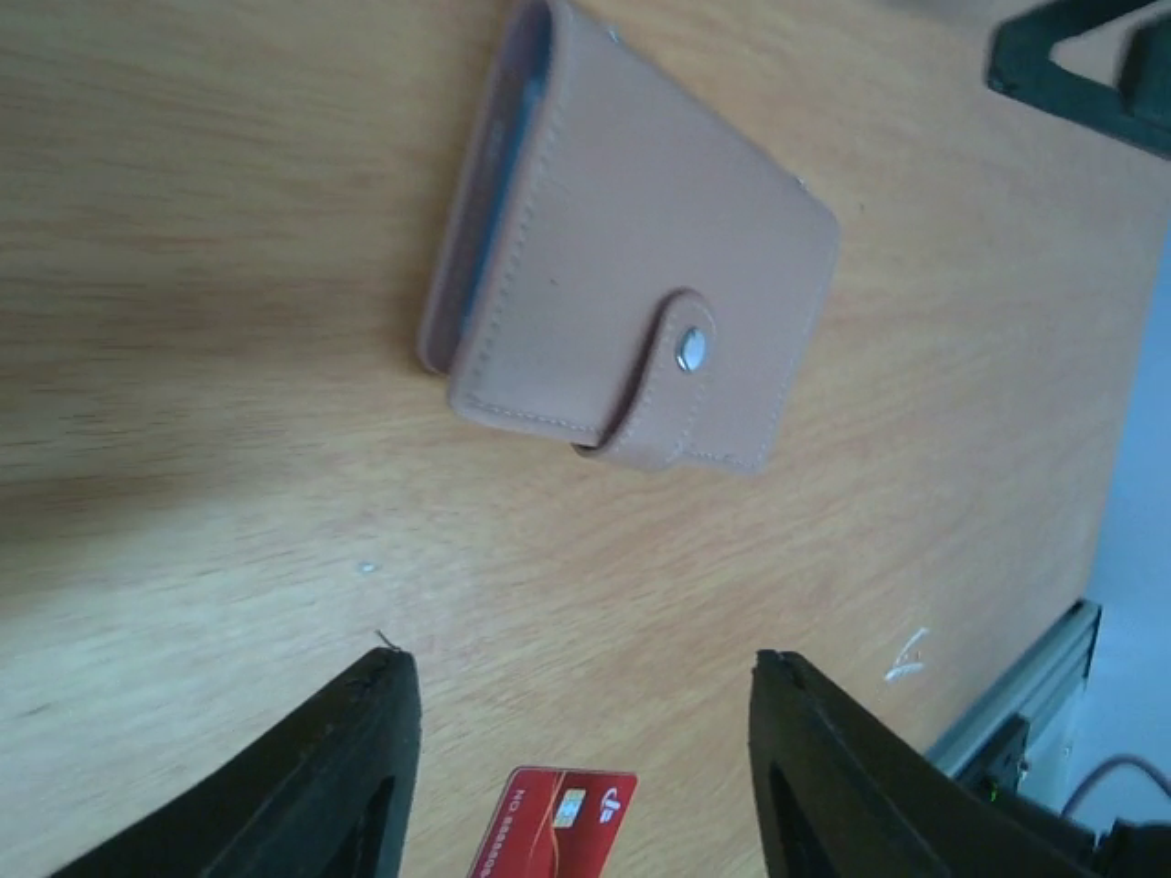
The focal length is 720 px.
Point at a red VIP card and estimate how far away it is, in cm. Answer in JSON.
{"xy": [555, 824], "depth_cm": 19.2}
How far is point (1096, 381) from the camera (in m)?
0.489
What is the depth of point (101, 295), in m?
0.100
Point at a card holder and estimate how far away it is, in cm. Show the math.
Position in the image: (635, 269)
Edges: (576, 445), (686, 94)
Apparent size = √((686 - 576)² + (445 - 94)²) = 368 px
Physical size ≈ 7.5 cm
Distance = focal length × physical size / apparent size = 720 × 7.5 / 368 = 14.7 cm
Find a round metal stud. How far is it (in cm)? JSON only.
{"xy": [692, 346], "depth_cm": 15.6}
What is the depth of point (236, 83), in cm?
10.6
